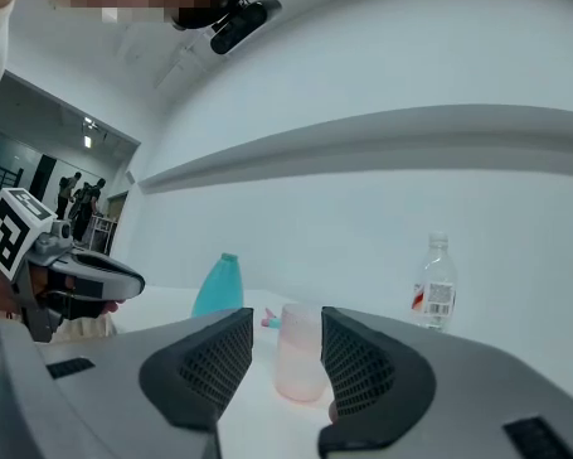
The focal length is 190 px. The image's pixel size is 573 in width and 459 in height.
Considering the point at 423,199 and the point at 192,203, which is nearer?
the point at 423,199

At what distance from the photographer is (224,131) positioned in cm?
121.8

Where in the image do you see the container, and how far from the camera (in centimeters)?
(215, 283), 26.8 centimeters

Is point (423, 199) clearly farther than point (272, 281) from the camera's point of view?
No

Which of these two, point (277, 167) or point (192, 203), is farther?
point (192, 203)

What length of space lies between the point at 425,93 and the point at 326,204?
0.587 meters

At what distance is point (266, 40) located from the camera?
1.400 meters

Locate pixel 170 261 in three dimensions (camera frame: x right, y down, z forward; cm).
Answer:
(-98.8, 28.4, 148.1)

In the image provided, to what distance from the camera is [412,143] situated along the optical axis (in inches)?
25.73

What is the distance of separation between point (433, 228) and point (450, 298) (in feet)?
1.490

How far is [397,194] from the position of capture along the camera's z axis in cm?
65.4

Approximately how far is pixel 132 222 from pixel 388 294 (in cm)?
335.8

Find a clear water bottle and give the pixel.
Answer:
(435, 280)

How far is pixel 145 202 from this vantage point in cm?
241.7

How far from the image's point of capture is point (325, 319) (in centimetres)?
10.5

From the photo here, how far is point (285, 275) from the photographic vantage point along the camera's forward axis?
2.761 ft

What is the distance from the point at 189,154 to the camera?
147.0 cm

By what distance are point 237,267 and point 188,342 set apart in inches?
8.88

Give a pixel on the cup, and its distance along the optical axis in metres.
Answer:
(296, 356), 0.166 metres

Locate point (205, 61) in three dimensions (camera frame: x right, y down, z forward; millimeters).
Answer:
(-1139, -2365, 2009)
